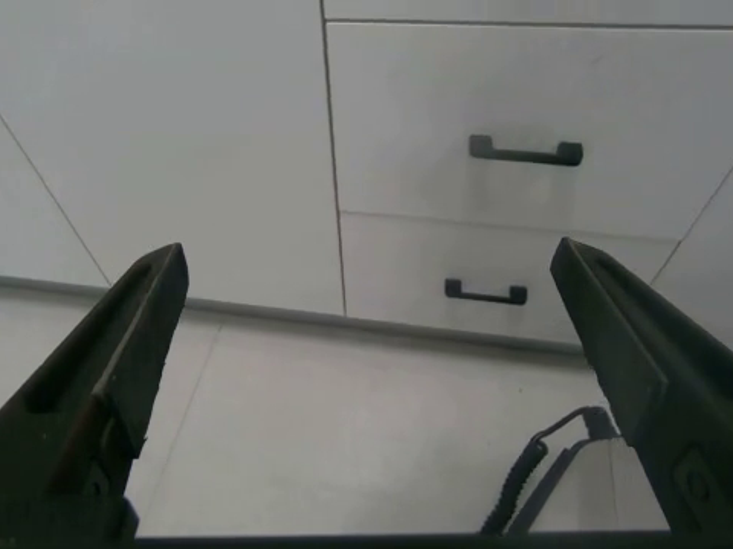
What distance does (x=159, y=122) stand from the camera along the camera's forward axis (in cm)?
50.2

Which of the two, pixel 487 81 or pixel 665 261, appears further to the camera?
pixel 665 261

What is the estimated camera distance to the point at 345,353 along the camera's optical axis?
2.626 feet

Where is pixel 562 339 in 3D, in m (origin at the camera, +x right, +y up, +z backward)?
(0.272, -0.091, -0.711)

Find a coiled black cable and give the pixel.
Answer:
[539,456]

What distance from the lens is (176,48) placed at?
437 mm

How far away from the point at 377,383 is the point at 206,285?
0.971 ft

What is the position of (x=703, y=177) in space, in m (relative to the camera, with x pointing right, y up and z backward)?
(0.309, 0.089, -0.475)

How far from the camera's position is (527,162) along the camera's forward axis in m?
0.467

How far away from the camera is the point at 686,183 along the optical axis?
1.580ft

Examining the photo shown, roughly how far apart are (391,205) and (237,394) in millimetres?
397

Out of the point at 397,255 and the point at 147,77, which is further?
the point at 397,255

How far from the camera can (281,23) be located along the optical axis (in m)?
0.410

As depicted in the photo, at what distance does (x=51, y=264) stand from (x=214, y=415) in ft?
1.132

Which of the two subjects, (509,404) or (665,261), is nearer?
(665,261)

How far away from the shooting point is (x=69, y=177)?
0.582m

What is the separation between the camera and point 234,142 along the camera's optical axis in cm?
51.1

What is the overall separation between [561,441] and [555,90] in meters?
0.503
